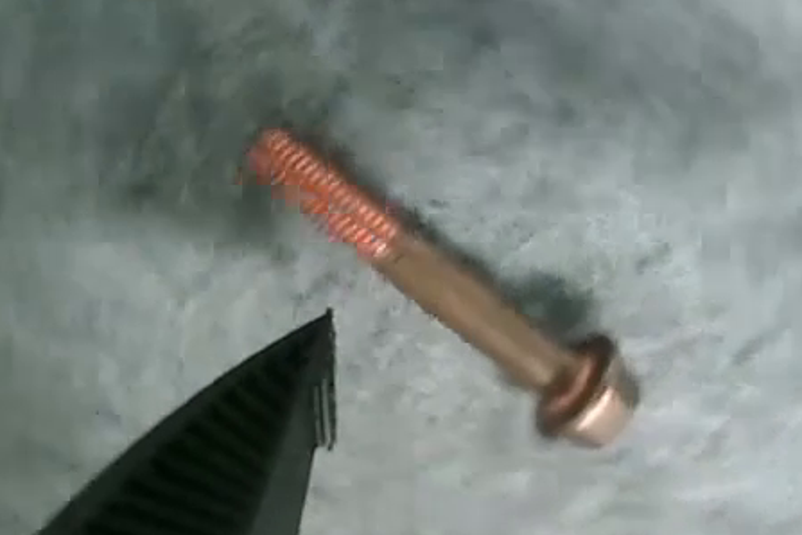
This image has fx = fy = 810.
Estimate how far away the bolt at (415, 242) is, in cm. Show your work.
Physical size ≈ 7.0 cm
Endpoints: (295, 134), (621, 427)
Size in the image = sqrt((621 - 295)^2 + (427 - 134)^2) = 438 px
Distance from the camera = focal length * physical size / size in the image = 810 * 7.0 / 438 = 12.9 cm
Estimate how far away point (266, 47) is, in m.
0.128
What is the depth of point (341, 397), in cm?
14.0
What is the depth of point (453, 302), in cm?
12.8
